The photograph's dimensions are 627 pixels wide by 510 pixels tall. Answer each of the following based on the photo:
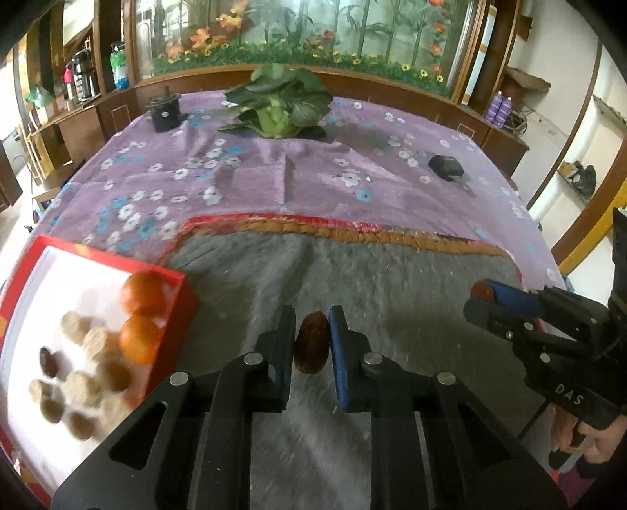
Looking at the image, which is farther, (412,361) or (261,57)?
(261,57)

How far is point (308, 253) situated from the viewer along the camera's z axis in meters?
0.201

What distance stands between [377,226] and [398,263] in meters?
0.043

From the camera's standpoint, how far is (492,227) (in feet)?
0.907

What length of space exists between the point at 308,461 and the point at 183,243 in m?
0.197

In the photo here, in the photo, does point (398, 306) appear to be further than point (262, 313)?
Yes

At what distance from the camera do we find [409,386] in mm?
64

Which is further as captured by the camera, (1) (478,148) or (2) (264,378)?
(1) (478,148)

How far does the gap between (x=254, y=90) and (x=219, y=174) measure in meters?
0.125

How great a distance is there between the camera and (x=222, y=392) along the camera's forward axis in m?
0.061

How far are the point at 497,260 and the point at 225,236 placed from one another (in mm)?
296

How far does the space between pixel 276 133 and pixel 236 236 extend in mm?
195

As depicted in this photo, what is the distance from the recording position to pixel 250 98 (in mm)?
283

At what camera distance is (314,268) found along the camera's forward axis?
0.195 metres

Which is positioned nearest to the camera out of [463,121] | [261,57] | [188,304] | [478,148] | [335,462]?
[335,462]

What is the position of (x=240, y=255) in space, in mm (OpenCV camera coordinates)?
(-58, -1, 194)

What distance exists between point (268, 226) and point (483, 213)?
31.5 centimetres

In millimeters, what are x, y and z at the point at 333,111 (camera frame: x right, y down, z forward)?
(48, -307, 445)

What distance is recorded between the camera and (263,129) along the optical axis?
31.5 centimetres

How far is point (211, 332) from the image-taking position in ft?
0.503

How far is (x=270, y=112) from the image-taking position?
0.974 ft

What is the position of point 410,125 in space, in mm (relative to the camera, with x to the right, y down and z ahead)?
(230, -302, 467)

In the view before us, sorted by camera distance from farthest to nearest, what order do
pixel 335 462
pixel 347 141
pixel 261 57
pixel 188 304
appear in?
pixel 261 57, pixel 347 141, pixel 188 304, pixel 335 462
